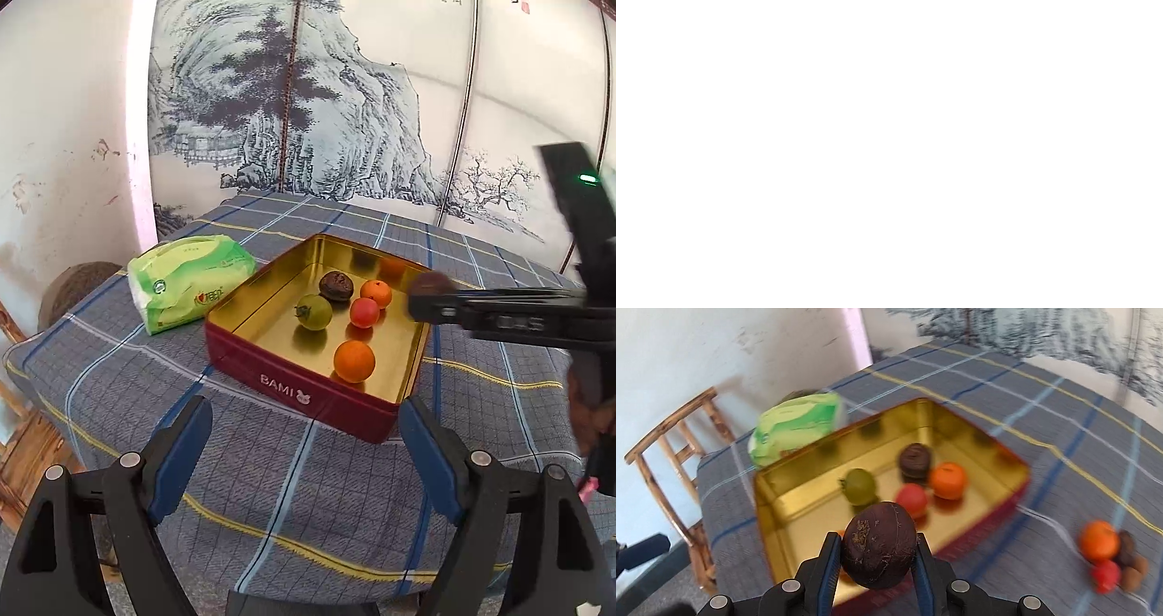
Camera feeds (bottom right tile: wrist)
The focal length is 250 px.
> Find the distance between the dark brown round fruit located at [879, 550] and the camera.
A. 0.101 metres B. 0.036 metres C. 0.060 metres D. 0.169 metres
A
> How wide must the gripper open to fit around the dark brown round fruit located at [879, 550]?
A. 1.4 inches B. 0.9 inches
A
